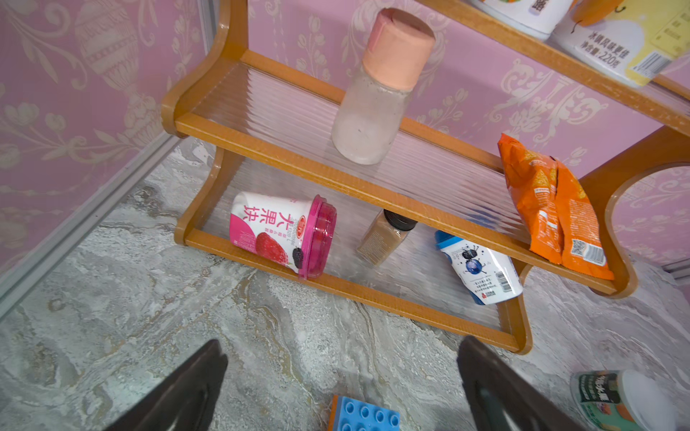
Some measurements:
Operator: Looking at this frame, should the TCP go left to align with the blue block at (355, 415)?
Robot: no
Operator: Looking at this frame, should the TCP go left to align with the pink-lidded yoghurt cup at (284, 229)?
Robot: yes
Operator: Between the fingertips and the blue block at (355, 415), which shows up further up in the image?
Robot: the fingertips
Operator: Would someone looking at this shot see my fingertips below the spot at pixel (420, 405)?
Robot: no
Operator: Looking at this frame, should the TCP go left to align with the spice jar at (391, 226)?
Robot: no
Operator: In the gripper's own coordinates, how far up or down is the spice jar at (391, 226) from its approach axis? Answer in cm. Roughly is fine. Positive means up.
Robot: -6
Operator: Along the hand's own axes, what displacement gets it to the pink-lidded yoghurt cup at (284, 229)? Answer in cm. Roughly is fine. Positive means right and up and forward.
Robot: -6, -5, 17
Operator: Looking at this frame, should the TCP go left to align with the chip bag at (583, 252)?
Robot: no
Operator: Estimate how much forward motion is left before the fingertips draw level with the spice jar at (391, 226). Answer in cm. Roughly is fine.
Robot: 19
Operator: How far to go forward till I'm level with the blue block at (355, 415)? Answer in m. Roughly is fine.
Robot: 0.07
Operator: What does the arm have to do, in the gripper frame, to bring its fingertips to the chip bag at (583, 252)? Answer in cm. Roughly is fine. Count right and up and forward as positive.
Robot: 26, -7, 15
